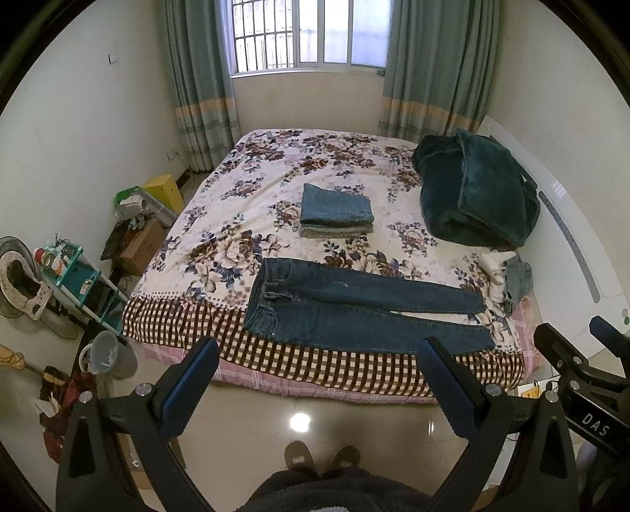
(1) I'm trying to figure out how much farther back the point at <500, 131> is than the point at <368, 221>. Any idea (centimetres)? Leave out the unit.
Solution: 20.0
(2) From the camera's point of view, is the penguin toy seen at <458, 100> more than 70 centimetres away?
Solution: Not in the image.
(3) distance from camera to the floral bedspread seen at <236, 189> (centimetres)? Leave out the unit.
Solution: 120.2
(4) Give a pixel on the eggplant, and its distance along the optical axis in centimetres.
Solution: Eggplant not visible.
